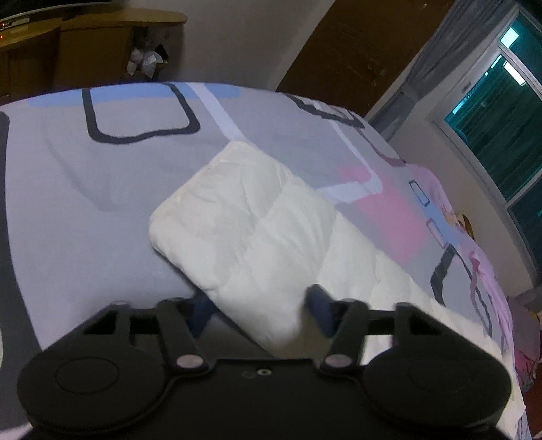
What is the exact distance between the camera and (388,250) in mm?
268

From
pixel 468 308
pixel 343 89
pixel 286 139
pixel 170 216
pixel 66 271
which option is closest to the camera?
pixel 66 271

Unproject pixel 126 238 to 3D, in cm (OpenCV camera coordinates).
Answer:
(-8.2, 0.5, 13.3)

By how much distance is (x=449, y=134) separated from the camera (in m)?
1.35

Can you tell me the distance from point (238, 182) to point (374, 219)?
7.19 inches

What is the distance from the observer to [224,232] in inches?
6.13

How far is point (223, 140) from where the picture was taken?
22.3 cm

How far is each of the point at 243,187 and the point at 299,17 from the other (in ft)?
7.48

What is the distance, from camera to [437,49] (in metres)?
1.03

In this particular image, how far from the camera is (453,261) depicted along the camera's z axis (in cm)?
39.1

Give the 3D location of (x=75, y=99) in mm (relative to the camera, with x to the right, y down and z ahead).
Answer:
(-177, -122, 161)

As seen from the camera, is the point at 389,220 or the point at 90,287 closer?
the point at 90,287

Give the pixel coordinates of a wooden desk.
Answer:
(84,40)

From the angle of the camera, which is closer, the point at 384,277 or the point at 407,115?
the point at 384,277

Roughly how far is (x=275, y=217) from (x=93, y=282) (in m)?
0.13

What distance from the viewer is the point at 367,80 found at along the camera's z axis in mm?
1575

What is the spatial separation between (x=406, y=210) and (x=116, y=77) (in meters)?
1.31

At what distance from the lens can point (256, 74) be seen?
78.93 inches
